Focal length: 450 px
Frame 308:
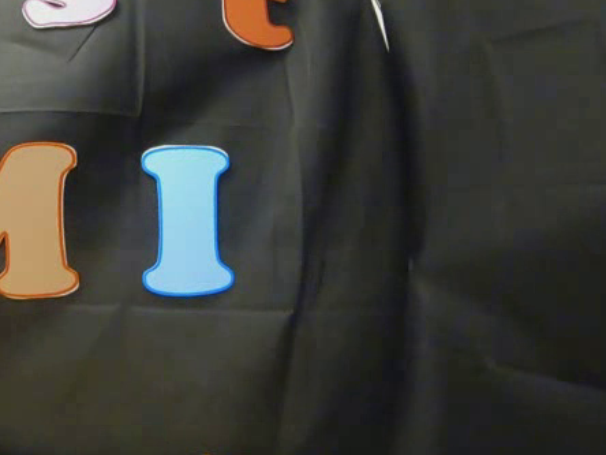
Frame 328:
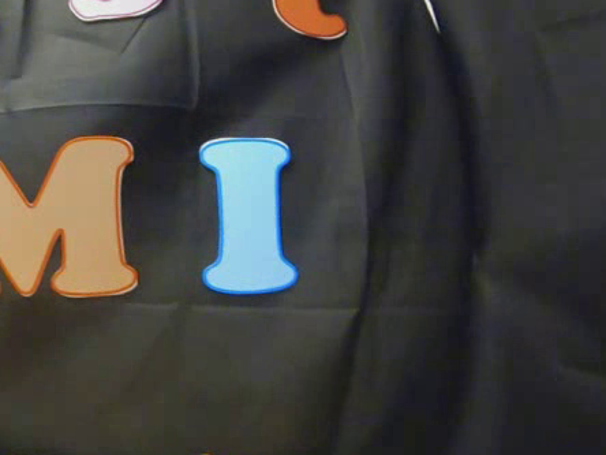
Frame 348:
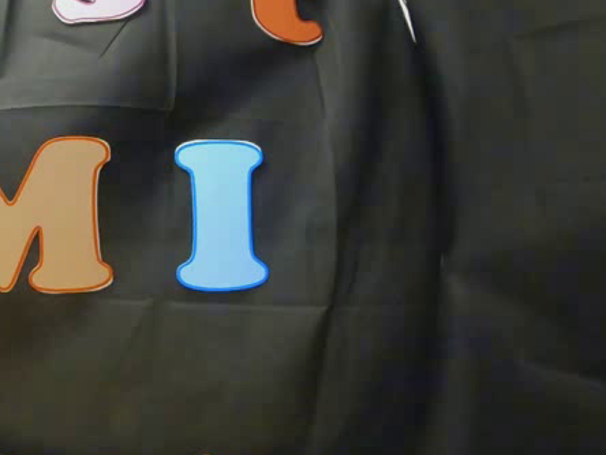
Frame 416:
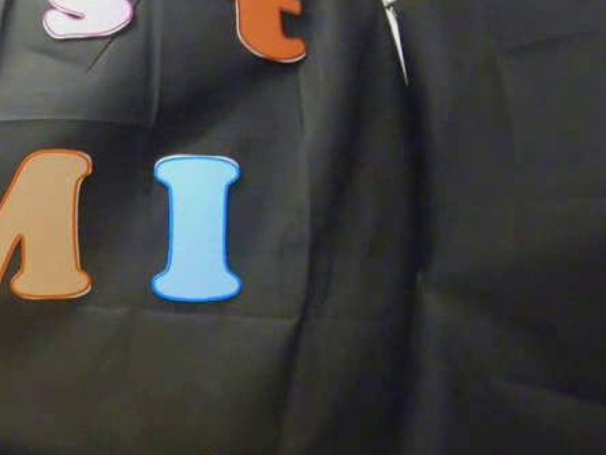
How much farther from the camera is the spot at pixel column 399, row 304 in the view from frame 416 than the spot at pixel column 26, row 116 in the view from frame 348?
242 mm
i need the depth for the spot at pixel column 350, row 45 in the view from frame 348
879 mm
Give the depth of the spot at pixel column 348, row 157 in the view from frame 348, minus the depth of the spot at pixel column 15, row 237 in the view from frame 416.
183 mm
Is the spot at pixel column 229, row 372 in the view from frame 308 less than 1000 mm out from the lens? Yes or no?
yes
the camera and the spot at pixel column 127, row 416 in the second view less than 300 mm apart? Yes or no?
no
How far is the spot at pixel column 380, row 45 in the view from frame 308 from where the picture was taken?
974 mm
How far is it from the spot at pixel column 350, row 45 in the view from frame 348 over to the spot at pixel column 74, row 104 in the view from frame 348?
564 mm
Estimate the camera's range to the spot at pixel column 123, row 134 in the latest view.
748 mm
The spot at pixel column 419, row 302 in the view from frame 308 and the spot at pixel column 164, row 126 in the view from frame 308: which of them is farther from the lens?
the spot at pixel column 419, row 302 in the view from frame 308
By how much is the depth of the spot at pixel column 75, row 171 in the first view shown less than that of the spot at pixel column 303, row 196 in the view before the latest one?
136 mm
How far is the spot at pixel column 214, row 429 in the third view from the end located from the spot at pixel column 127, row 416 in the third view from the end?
160 mm
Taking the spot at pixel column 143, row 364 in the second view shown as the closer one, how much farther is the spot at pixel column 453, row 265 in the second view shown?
174 mm
